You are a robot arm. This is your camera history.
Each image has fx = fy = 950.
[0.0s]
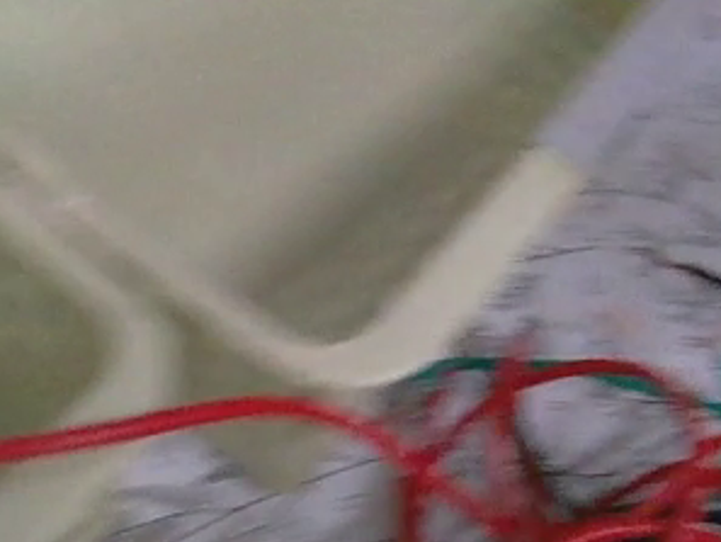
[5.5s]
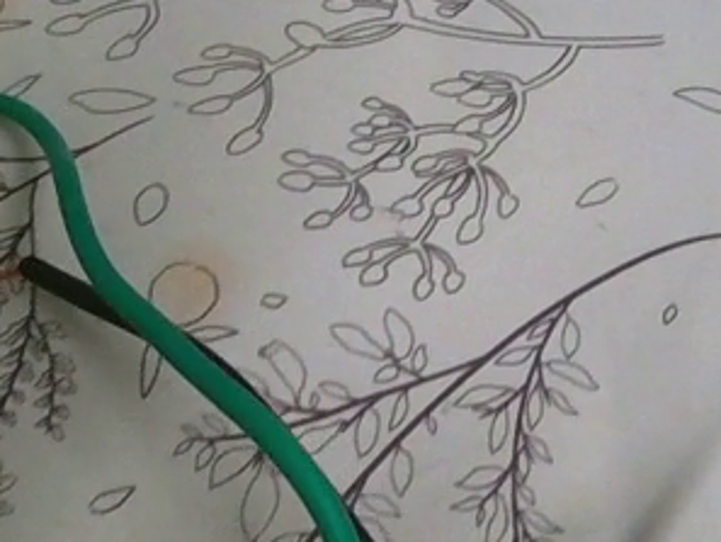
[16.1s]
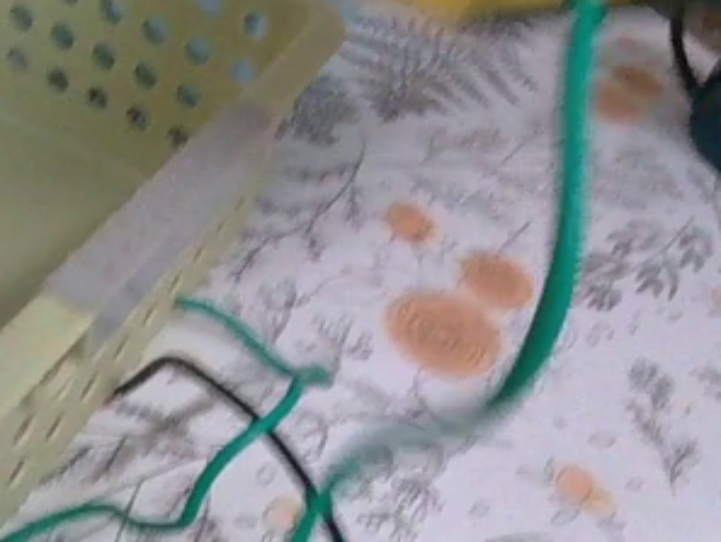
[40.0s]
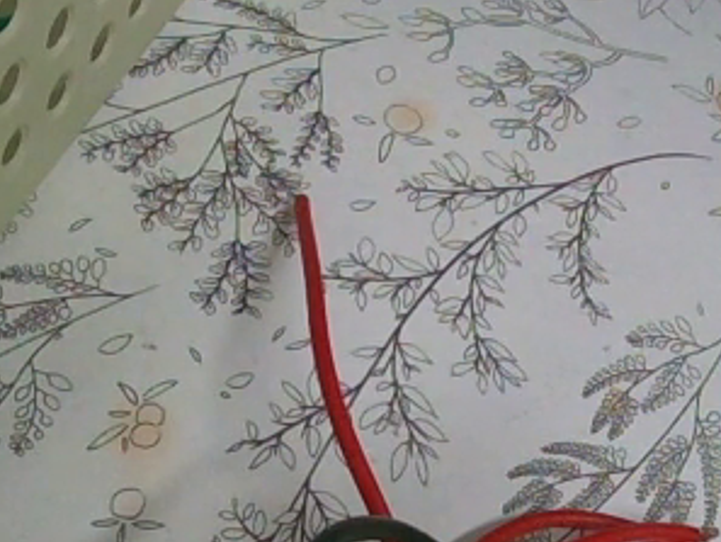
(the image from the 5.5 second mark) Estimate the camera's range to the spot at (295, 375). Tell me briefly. The camera is 12.0 cm from the spot at (295, 375).
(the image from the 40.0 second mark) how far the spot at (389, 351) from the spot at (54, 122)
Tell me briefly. It comes to 7.6 cm.
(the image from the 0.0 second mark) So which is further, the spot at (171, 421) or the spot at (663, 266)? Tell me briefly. It's the spot at (663, 266).
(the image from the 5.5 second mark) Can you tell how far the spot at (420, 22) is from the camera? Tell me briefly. It's 14.3 cm away.
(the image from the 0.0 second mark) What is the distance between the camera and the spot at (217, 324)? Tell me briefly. I'd estimate 14.2 cm.
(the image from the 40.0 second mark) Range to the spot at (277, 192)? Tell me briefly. About 20.0 cm.
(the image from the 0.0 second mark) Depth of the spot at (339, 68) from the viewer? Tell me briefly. 28.6 cm.
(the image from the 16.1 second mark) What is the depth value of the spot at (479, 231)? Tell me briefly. Estimated at 36.2 cm.
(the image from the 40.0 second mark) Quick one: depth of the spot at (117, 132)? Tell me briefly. The camera is 19.9 cm from the spot at (117, 132).
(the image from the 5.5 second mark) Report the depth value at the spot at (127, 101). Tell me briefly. Estimated at 13.4 cm.
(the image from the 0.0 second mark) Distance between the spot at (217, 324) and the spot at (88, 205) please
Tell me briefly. Roughly 2.9 cm.
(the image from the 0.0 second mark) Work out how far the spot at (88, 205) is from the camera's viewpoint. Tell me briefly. Estimated at 15.0 cm.
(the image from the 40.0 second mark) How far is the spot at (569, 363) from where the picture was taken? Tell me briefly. Its depth is about 19.3 cm.
